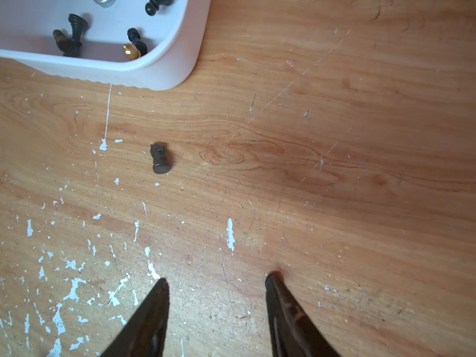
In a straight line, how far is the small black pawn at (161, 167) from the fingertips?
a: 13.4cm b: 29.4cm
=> a
